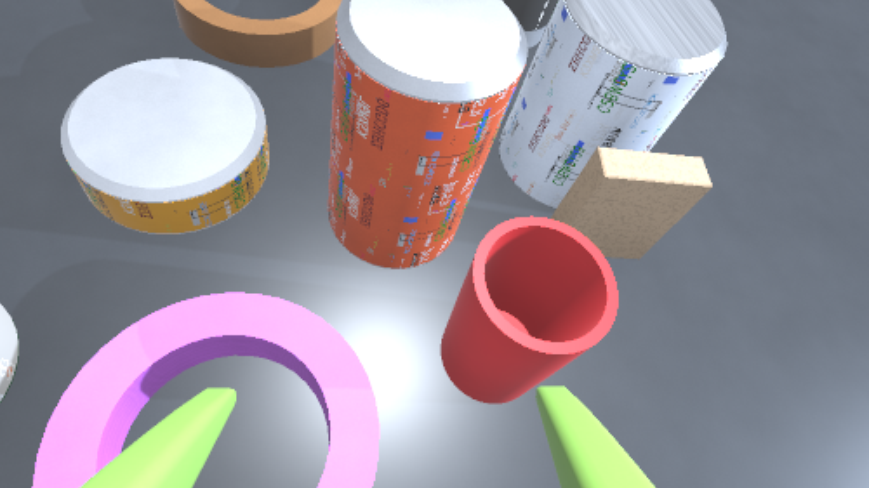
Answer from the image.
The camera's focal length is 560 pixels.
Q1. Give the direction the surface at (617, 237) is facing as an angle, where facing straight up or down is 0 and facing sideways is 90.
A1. ~90°

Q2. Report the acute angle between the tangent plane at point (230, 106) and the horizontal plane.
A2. ~0°

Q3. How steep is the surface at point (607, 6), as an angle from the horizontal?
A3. ~0°

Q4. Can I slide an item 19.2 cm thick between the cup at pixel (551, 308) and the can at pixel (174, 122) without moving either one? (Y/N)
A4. N

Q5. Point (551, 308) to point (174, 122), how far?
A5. ~18.5 cm

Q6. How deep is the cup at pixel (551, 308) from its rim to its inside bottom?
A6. ~6.9 cm

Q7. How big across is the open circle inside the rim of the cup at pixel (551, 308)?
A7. ~4.5 cm

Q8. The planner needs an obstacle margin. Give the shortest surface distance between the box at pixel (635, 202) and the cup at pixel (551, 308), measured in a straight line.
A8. ~3.9 cm

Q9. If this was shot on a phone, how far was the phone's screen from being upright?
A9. ~58°

